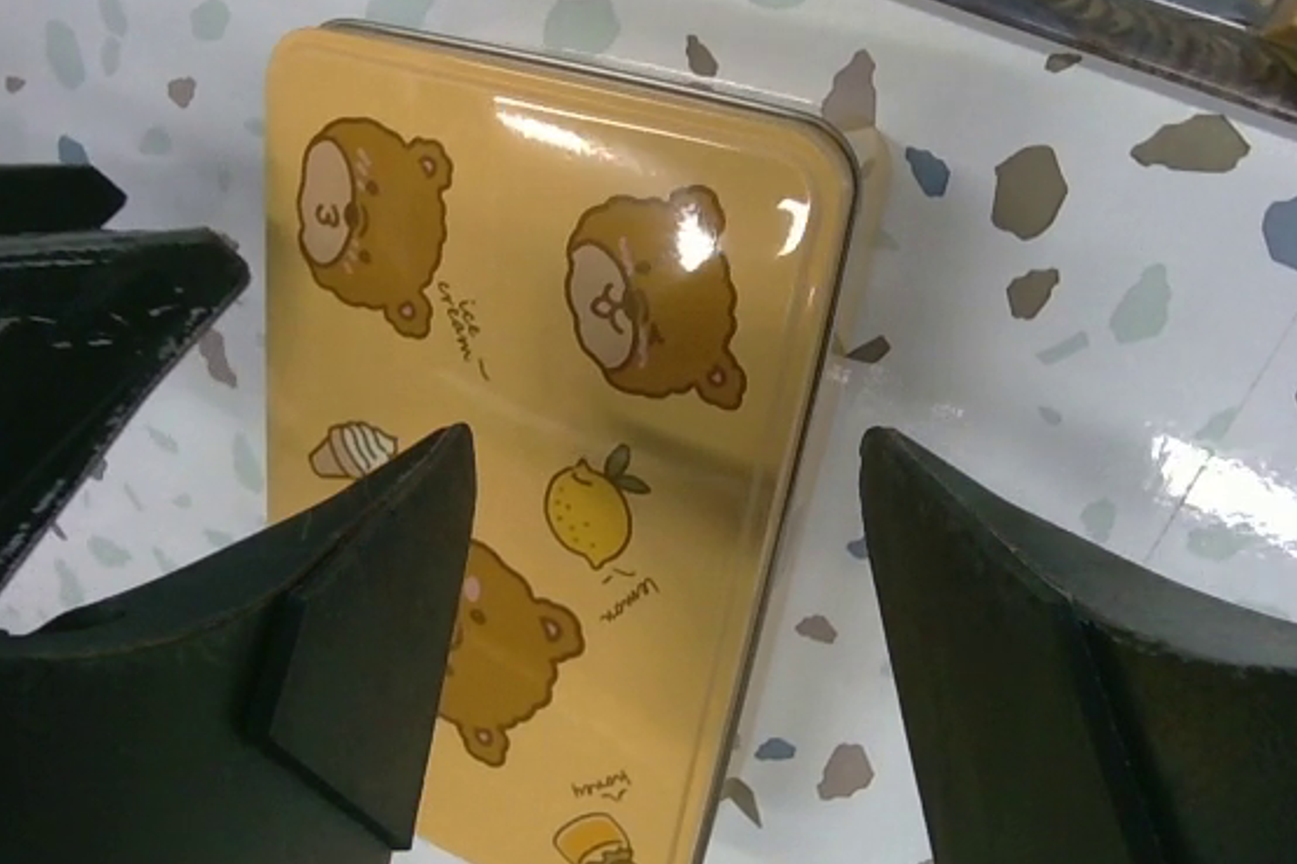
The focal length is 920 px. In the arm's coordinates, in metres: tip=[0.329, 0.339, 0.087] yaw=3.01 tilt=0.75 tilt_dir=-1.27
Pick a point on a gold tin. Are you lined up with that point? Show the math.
Gold tin: at (609, 441)
Where the gripper would land if it went straight down: (701, 421)
Gap right in the image ~ -0.017 m
Gap up in the image ~ -0.005 m
Image right, in the arm's axes = (cos(yaw), sin(yaw)) = (cos(3.01), sin(3.01)) = (-0.991, 0.131)
Image up, in the arm's axes = (-sin(yaw), cos(yaw)) = (-0.131, -0.991)
Move = gap right * image right + gap up * image up = -0.017 * (-0.991, 0.131) + (-0.005) * (-0.131, -0.991) = (0.018, 0.003) m
New position = tip + move = (0.329, 0.339) + (0.018, 0.003) = (0.347, 0.342) m
Length of the move = sqrt(0.018**2 + 0.003**2) = 0.018 m
Lined up (within 0.02 m)? 0.018 < 0.02, so yes
